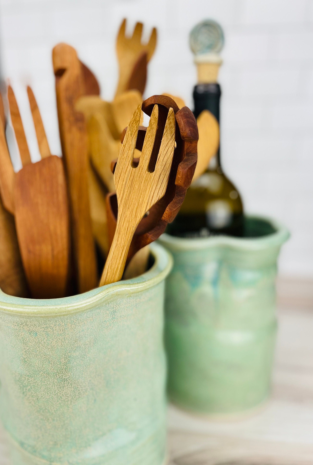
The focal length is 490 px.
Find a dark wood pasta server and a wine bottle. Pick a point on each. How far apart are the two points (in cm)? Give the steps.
Dark wood pasta server: at (176, 173), depth ≈ 32.1 cm
Wine bottle: at (213, 183), depth ≈ 50.1 cm
Difference across the image ≈ 4.6 cm
Depth difference = 50.1 - 32.1 = 18.0 cm
Distance = sqrt(difference across the image^2 + depth difference^2) = sqrt(4.6^2 + 18.0^2) = 18.6 cm
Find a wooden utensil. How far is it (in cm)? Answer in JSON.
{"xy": [74, 160], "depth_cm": 38.0}
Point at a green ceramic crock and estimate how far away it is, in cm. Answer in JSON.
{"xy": [223, 317], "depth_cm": 46.8}
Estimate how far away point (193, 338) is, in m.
0.476
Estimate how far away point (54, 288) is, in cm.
37.8
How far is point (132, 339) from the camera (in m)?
0.366
